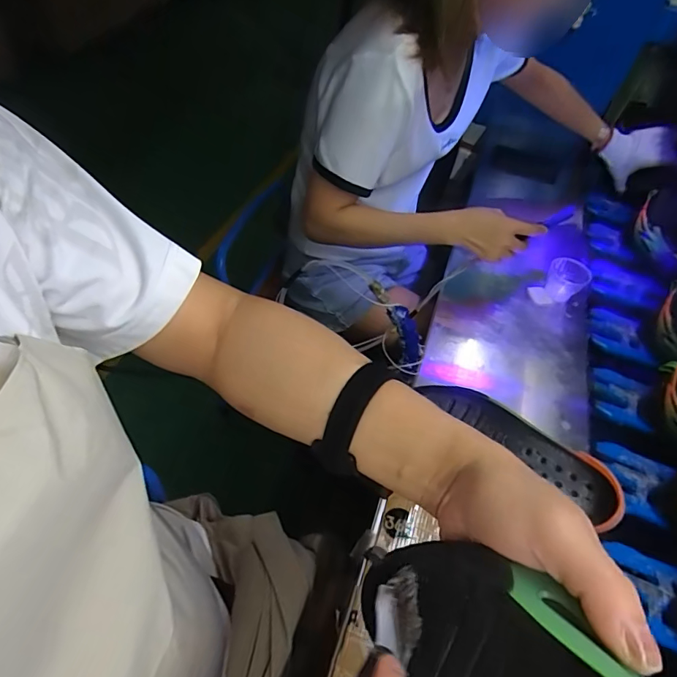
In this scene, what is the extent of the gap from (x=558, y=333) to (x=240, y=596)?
0.567m

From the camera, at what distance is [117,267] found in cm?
27.5

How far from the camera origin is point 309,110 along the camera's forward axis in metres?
0.681

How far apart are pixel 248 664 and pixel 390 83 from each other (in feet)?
2.293

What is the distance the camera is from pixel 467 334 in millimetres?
695

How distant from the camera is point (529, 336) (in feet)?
2.211

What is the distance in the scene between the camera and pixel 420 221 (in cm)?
68.1

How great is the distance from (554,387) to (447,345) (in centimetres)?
15.9

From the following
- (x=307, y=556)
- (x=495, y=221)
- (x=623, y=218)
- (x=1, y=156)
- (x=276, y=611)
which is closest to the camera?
(x=1, y=156)

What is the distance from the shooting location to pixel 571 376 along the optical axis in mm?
655

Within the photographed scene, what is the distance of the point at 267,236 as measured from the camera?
194.7 cm

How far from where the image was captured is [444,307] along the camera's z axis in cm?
74.5

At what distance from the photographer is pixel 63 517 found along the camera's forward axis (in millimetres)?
216

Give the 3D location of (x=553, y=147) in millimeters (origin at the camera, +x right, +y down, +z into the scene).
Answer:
(446, -397, 947)

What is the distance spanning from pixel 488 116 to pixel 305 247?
530mm

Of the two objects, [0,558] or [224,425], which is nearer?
[0,558]

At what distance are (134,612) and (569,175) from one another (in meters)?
1.057

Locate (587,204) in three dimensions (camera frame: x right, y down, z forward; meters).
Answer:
(0.533, -0.287, 0.975)

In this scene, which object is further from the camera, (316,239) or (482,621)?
(316,239)

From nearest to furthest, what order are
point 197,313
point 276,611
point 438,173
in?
1. point 197,313
2. point 276,611
3. point 438,173

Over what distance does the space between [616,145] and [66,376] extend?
3.258 ft

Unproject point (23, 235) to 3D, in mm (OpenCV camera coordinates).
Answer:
(-163, -54, 236)

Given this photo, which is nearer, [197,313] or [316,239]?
[197,313]
